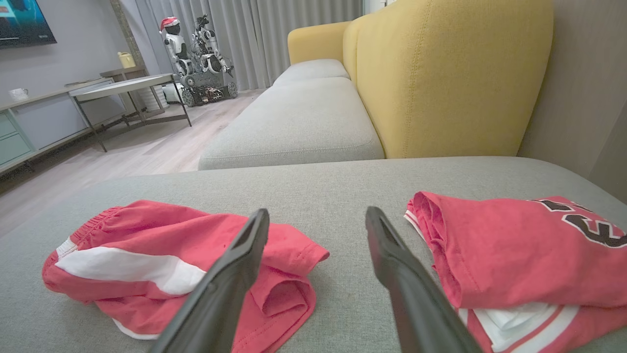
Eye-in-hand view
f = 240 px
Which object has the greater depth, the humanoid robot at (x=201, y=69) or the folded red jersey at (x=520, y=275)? The humanoid robot
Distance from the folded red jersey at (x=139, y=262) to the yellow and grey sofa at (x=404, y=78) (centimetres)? About 59.0 cm
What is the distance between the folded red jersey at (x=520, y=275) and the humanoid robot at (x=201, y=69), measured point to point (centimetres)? About 386.4 cm
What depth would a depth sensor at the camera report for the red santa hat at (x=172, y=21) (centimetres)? About 308.9 cm
